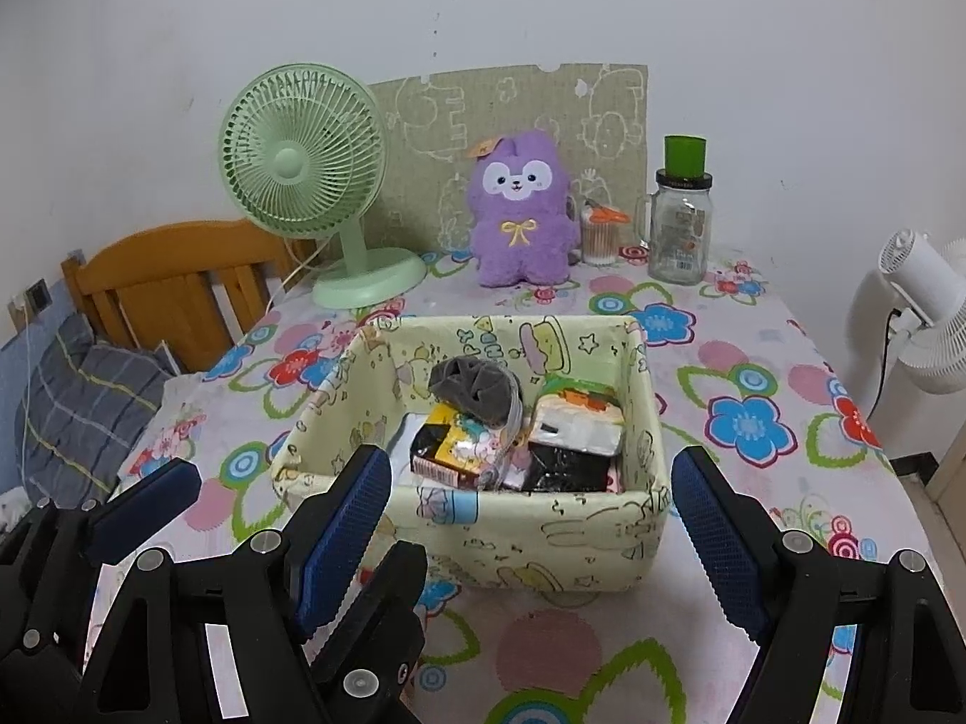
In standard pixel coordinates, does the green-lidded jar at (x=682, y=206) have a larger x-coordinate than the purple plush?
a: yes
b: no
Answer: a
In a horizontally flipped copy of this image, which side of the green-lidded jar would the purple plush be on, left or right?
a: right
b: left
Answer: a
